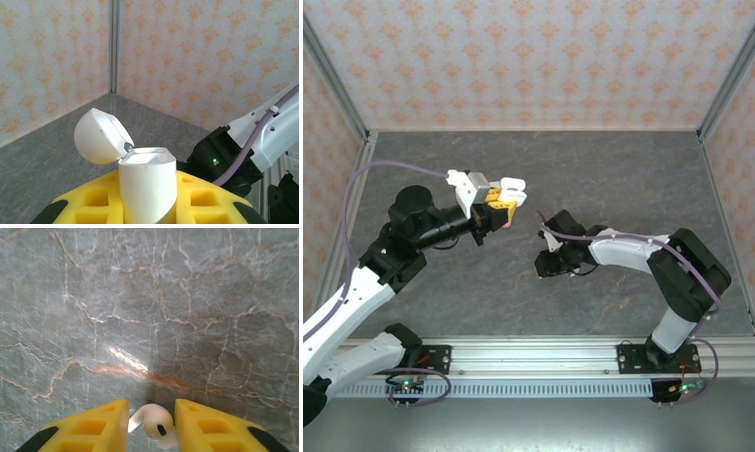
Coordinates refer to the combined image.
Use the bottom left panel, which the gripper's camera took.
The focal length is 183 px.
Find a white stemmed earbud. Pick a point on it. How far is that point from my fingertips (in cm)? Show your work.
Where the fingertips would meet: pixel (152, 407), depth: about 9.3 cm
White stemmed earbud: pixel (156, 423), depth: about 8.7 cm
Ahead = object depth - fingertip depth = 8.7 - 9.3 = -0.6 cm
Right of the fingertips: about 0.2 cm
Down from the fingertips: about 0.6 cm
Distance = sqrt(ahead^2 + right^2 + down^2) = sqrt((-0.6)^2 + 0.2^2 + 0.6^2) = 0.9 cm
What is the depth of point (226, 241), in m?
0.07
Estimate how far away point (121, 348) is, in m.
0.10
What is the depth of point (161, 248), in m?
0.09
